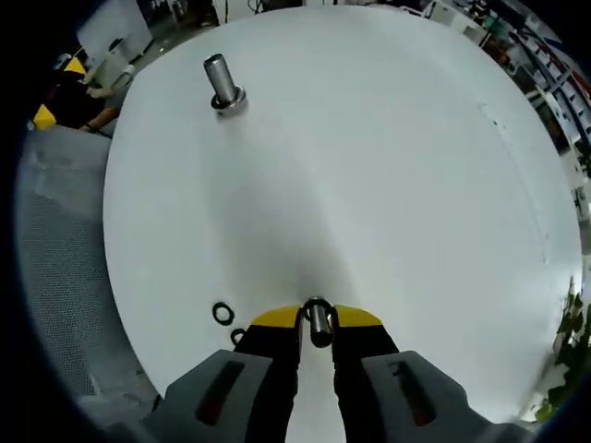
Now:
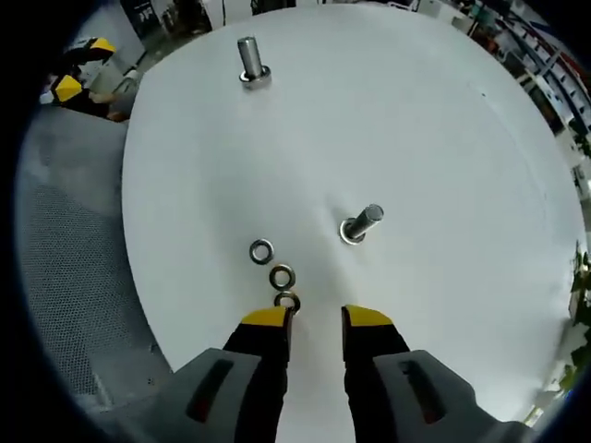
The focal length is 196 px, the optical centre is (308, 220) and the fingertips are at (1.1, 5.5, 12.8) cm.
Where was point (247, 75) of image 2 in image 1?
[219, 98]
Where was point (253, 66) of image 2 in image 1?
[224, 90]
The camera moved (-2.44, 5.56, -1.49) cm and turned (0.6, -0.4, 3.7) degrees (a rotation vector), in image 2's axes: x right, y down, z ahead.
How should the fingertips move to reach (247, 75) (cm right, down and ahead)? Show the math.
Match in image 1: (219, 98)
Lens distortion: too large to triangulate
Depth by eye ≈ 16.7 cm
Right of the camera ≈ -6.9 cm
Down from the camera ≈ -16.4 cm
Offset = (right, down, depth) − fingertips = (-6.9, -16.4, 16.7) − (1.1, 5.5, 12.8) = (-8.0, -21.9, 3.9) cm
Between the fingers? no
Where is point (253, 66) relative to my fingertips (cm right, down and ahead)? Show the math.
Match in image 1: (224, 90)
Lens distortion: too large to triangulate
Depth by eye ≈ 15.6 cm
Right of the camera ≈ -5.9 cm
Down from the camera ≈ -16.6 cm
Offset = (right, down, depth) − fingertips = (-5.9, -16.6, 15.6) − (1.1, 5.5, 12.8) = (-7.0, -22.1, 2.8) cm
Between the fingers? no
